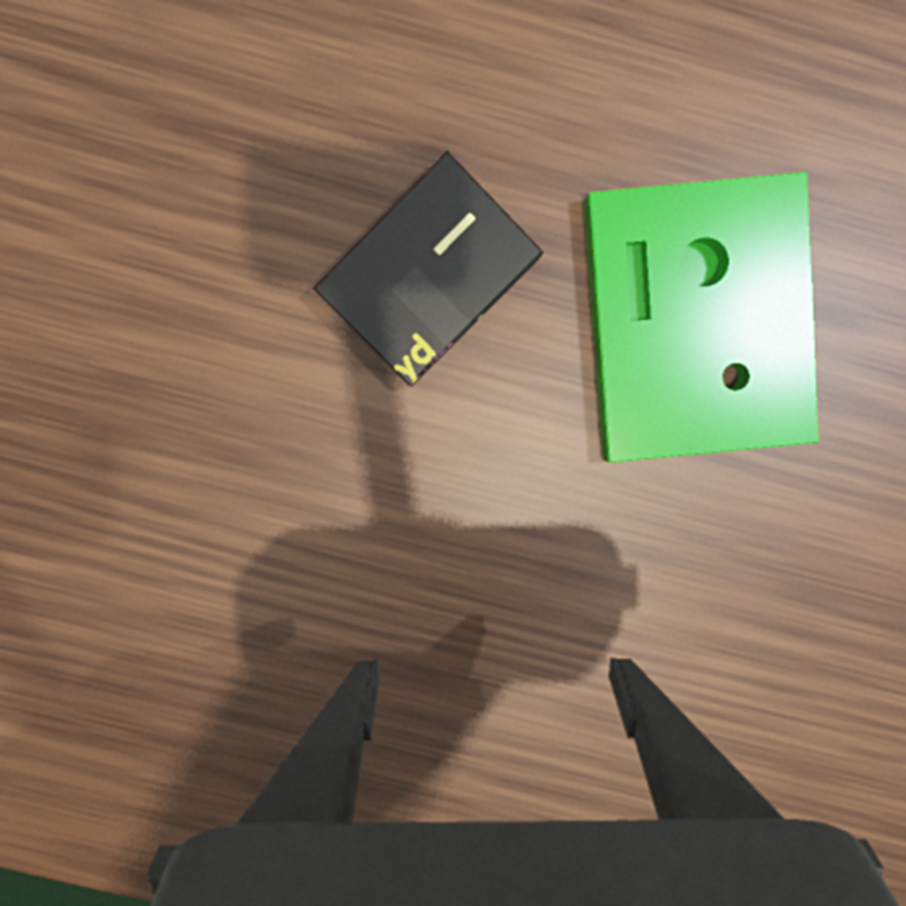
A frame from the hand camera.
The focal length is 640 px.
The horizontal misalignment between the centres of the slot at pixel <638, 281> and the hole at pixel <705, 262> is 21 millimeters.
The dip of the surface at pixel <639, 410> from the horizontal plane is 0 degrees.
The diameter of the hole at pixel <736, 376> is 9 millimeters.
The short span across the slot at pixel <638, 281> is 6 millimeters.
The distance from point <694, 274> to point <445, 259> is 81 millimeters.
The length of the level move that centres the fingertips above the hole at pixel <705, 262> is 128 millimeters.
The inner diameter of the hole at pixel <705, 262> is 15 millimeters.
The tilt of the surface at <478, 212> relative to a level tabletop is 0 degrees.
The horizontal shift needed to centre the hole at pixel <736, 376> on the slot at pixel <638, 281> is 43 millimeters.
